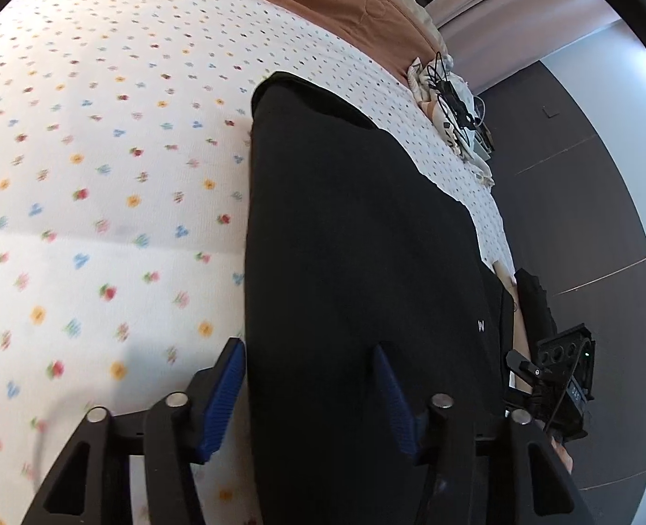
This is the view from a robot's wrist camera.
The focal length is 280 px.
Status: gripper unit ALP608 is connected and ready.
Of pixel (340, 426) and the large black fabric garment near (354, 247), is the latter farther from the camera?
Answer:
Yes.
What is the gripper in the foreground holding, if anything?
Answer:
Nothing; its jaws are open
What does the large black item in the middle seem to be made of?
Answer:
It seems to be made of soft fabric.
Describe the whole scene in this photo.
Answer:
A black piece of clothing lies on a white sheet patterned with small colourful motifs, with brown fabric and a bundle of cloth and dark cables near the far edge. Open black gripper jaws with blue pads are in the foreground, and another black device is at the right. Beyond the sheet is a dark grey surface with thin lines across it.
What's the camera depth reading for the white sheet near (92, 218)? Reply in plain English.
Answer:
In camera coordinates, the white sheet near (92, 218) has a depth of 108mm.
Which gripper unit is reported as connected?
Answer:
ALP608
